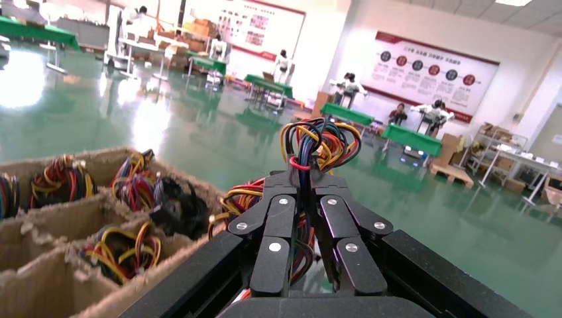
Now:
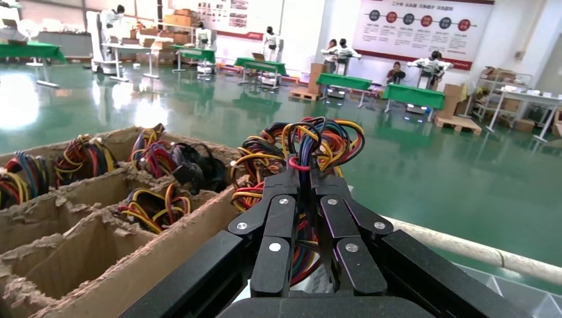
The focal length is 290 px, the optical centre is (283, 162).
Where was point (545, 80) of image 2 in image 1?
[539, 145]
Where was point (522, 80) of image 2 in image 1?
[518, 141]
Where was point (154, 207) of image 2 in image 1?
[124, 244]
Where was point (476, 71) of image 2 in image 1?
[475, 125]
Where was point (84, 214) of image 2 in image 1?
[47, 249]
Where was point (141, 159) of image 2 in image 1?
[122, 188]
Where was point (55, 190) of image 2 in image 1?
[23, 214]
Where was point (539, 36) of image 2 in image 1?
[538, 102]
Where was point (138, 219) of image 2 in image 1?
[102, 263]
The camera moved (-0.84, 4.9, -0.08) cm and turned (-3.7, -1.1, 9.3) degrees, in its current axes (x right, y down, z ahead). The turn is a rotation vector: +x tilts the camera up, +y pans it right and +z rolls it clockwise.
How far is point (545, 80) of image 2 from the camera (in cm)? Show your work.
Match in image 1: (539, 145)
Lens distortion: small
Without the rotation = (539, 145) rotated by (3.7, 1.1, -9.3) degrees = (544, 83)
Disparity in y = 83 - 80 = 3 px, too small to triangulate
Estimated depth ~ 510.0 cm
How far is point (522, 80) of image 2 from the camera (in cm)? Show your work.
Match in image 1: (518, 141)
Lens distortion: small
Without the rotation = (518, 141) rotated by (3.7, 1.1, -9.3) degrees = (522, 82)
Disparity in y = 82 - 80 = 2 px, too small to triangulate
Estimated depth ~ 519.8 cm
